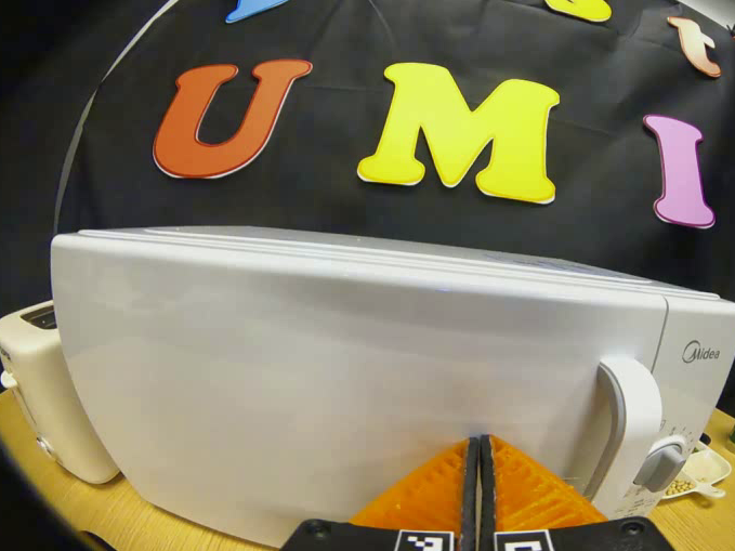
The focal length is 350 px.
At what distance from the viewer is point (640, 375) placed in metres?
0.10

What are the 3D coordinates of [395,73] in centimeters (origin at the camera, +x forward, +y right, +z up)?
(52.6, 1.6, 40.8)

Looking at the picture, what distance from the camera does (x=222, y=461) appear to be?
5.26 inches

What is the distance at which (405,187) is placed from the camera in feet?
1.75

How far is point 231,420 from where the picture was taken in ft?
0.42

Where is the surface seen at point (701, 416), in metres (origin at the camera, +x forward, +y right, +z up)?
(0.105, 0.171, -0.089)

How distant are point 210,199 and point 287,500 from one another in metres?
0.54

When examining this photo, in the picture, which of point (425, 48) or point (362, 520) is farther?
point (425, 48)

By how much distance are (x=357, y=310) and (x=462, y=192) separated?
1.517 ft

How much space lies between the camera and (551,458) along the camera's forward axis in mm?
115

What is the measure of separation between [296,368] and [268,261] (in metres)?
0.04

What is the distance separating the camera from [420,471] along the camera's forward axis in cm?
10.4

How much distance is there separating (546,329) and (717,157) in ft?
2.63

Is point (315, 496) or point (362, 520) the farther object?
point (315, 496)

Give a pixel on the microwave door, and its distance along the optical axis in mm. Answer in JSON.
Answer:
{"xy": [336, 382], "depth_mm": 120}

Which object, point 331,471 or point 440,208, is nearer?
point 331,471

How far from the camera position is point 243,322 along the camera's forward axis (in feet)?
0.40

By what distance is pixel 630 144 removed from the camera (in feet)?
1.52
